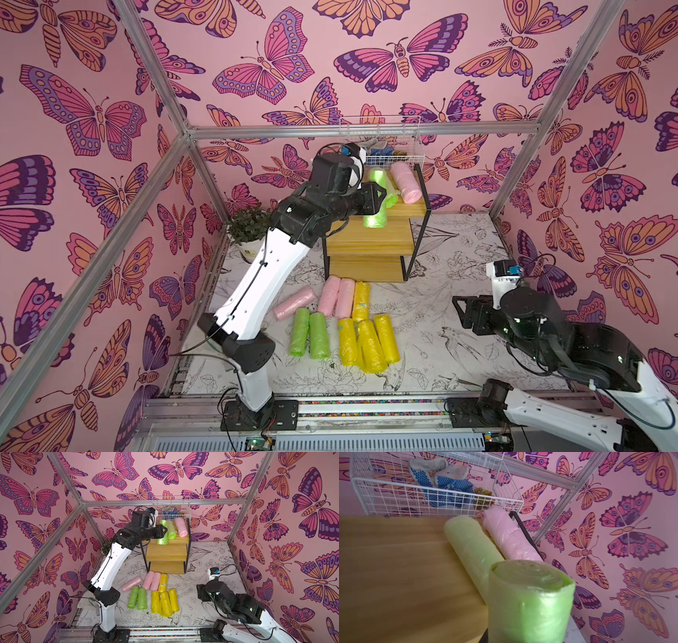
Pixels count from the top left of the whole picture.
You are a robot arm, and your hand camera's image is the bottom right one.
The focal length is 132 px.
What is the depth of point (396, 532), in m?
0.186
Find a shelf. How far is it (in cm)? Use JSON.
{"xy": [400, 567], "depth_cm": 16.5}
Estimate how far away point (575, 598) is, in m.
0.731
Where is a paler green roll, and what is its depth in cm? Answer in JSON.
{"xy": [470, 543], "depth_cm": 18.1}
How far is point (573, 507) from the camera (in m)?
0.665
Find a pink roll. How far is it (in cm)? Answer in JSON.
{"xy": [508, 535], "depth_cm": 22.9}
